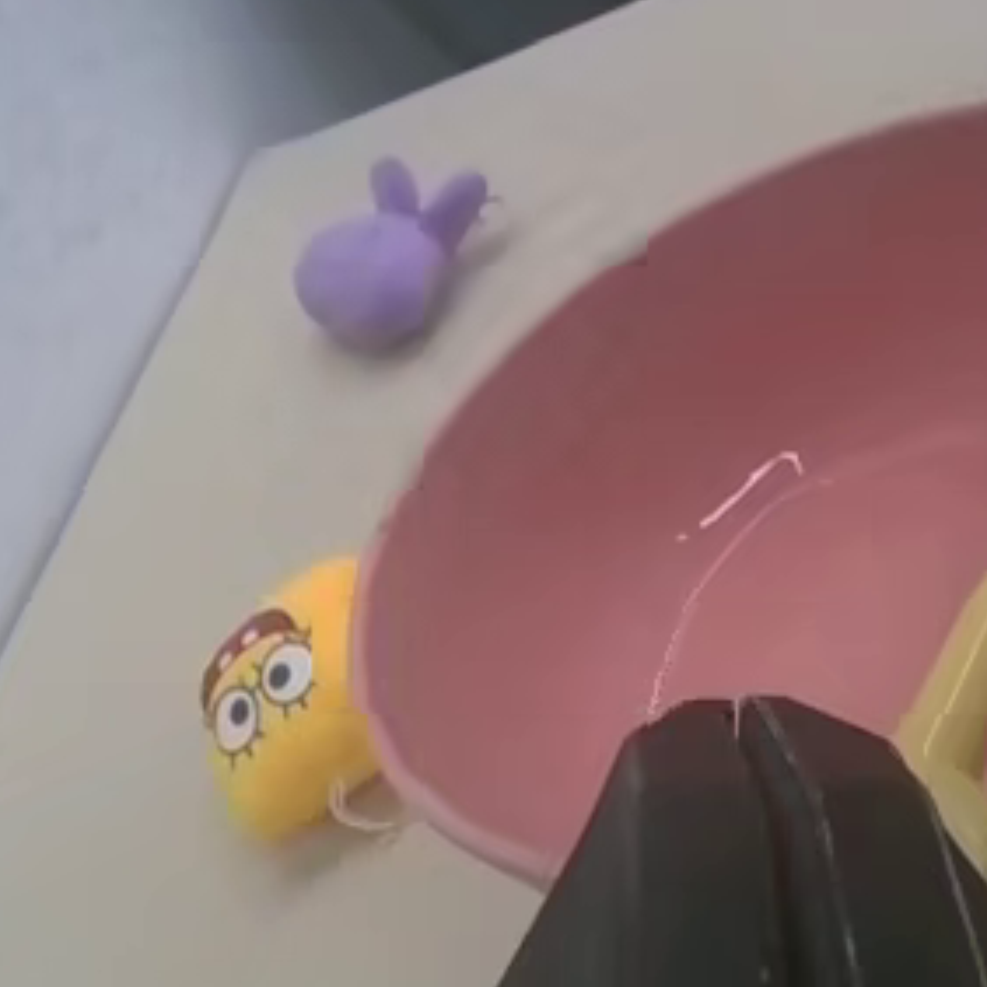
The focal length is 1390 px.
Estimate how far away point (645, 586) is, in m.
0.222
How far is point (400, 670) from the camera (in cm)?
20.1
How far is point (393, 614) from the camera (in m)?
0.207
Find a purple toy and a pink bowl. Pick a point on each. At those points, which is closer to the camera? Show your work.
Purple toy: at (372, 274), depth ≈ 61.1 cm
Pink bowl: at (754, 463), depth ≈ 22.3 cm
Compare the depths: 22.3 < 61.1
Answer: pink bowl
